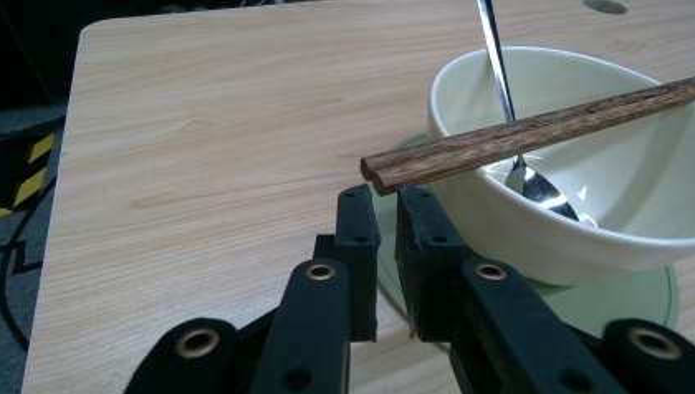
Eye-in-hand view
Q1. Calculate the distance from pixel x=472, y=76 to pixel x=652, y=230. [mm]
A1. 105 mm

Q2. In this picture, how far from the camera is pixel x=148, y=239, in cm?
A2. 17.4 cm

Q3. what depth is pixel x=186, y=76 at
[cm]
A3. 26.7 cm

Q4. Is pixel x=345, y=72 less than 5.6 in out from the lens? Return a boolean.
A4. false

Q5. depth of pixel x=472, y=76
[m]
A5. 0.177 m

